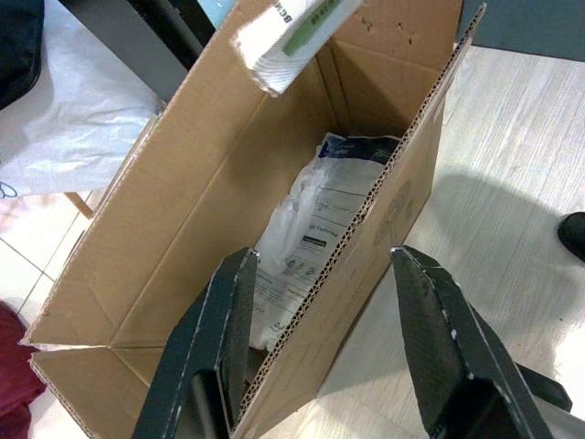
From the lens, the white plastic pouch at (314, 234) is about 53.4 cm away.
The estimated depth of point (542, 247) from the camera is 58.6 cm.
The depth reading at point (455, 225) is 63.6 cm.
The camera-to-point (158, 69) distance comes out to 45.0 cm.
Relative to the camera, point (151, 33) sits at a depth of 36.6 cm.
